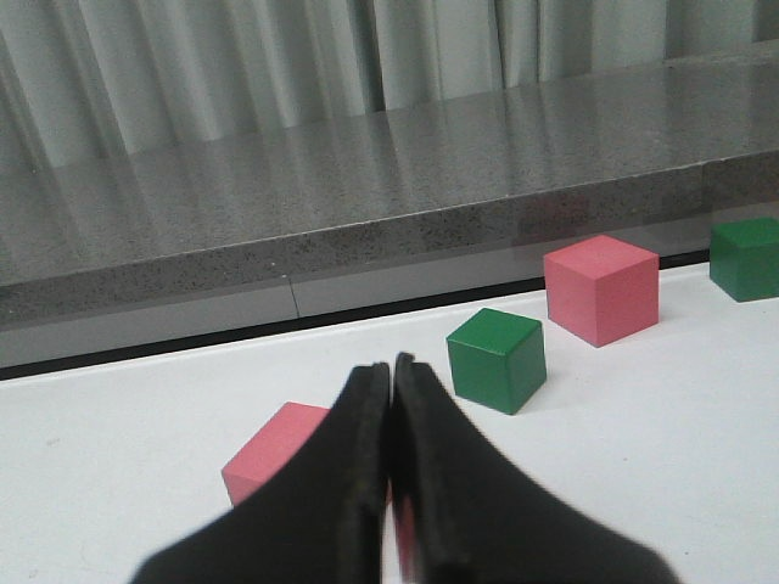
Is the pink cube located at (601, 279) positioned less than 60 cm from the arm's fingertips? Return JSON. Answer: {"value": true}
